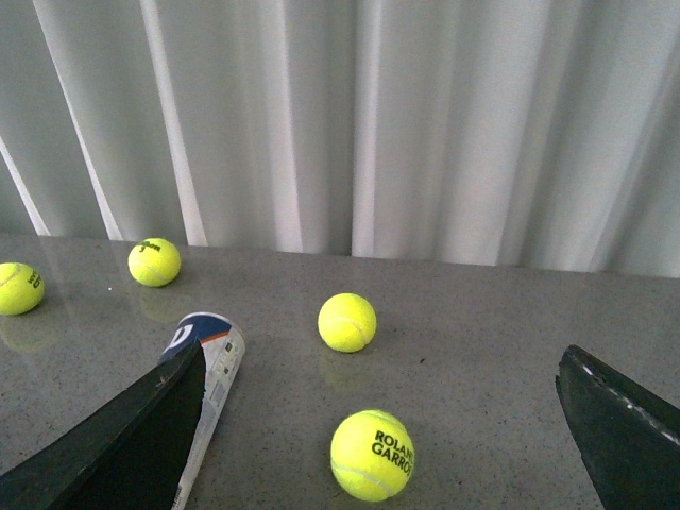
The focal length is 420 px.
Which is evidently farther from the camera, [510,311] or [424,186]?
[424,186]

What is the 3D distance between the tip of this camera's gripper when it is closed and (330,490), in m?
0.304

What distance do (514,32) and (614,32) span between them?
12.1 cm

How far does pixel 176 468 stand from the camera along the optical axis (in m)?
0.087

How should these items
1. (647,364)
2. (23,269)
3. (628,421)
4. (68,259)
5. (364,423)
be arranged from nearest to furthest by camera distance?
(628,421) < (364,423) < (647,364) < (23,269) < (68,259)

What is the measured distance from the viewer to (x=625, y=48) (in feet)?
1.667

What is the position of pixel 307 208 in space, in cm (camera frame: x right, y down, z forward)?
(-5.1, -8.0, 66.1)

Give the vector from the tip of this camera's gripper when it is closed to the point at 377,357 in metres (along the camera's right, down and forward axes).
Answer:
(0.035, 0.090, 0.388)

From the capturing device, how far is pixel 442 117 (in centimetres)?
59.3

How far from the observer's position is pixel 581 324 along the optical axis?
54.7 centimetres

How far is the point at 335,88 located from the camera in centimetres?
58.6

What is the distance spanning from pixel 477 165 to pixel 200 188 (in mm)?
419

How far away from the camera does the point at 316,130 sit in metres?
0.601

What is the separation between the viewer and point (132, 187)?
0.696m

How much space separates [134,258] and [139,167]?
0.189 meters

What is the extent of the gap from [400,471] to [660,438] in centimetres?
26.9

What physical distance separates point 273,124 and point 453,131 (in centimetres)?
25.6

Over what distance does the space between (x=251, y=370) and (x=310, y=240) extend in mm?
276

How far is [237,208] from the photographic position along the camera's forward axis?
70.9 cm

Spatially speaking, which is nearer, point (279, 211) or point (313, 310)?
point (313, 310)

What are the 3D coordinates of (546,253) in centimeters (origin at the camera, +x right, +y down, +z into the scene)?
(33.6, -1.1, 68.6)

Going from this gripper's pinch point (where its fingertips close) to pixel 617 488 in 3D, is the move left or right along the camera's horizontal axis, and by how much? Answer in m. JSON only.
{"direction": "right", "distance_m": 0.046}

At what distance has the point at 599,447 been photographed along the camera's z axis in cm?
8.5

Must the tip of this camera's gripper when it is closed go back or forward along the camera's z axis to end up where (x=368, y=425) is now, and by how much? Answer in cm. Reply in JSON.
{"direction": "forward", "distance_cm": 22.0}

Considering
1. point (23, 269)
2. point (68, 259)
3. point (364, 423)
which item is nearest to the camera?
point (364, 423)

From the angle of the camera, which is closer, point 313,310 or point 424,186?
point 313,310

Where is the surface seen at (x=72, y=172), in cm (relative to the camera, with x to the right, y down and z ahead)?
(-44.4, -14.5, 69.6)
